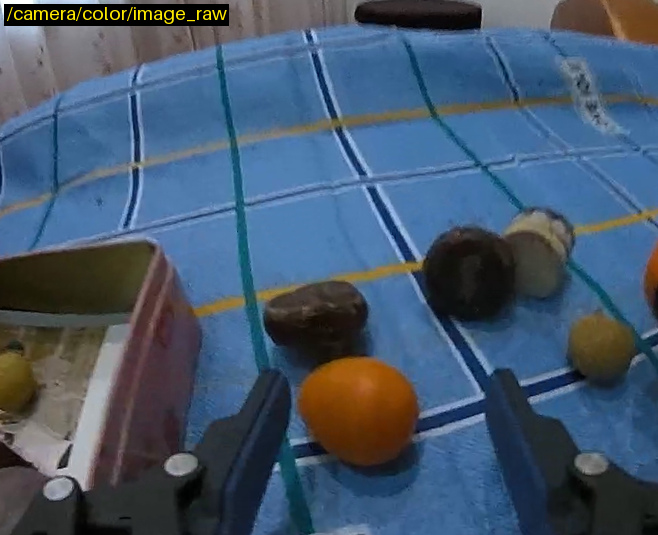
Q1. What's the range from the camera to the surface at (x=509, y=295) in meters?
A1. The surface at (x=509, y=295) lies at roughly 0.170 m from the camera.

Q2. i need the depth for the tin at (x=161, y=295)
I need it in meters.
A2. The camera sees the tin at (x=161, y=295) at a depth of 0.154 m.

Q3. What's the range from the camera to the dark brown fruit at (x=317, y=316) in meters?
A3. The camera depth at the dark brown fruit at (x=317, y=316) is 0.156 m.

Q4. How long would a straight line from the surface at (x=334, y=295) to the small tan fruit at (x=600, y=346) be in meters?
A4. Measured point to point, the surface at (x=334, y=295) and the small tan fruit at (x=600, y=346) are 0.103 m apart.

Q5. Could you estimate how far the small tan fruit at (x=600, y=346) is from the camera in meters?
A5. The distance from the camera to the small tan fruit at (x=600, y=346) is 0.138 m.

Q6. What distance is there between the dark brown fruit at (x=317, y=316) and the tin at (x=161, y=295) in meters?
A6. Measured point to point, the dark brown fruit at (x=317, y=316) and the tin at (x=161, y=295) are 0.058 m apart.

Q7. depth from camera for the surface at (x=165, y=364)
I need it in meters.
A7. Relative to the camera, the surface at (x=165, y=364) sits at a depth of 0.149 m.

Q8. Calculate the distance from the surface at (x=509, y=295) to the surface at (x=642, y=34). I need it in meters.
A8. The actual distance between the surface at (x=509, y=295) and the surface at (x=642, y=34) is close to 1.311 m.

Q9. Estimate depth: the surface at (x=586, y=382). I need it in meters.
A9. Seen from the camera, the surface at (x=586, y=382) lies at a depth of 0.146 m.

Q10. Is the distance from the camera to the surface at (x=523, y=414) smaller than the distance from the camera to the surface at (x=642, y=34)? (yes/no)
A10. Yes.

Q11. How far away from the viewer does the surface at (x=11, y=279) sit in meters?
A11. The z-distance from the camera to the surface at (x=11, y=279) is 0.182 m.

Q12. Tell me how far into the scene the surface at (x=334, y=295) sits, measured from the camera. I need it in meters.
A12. The surface at (x=334, y=295) appears at a camera distance of 0.165 m.

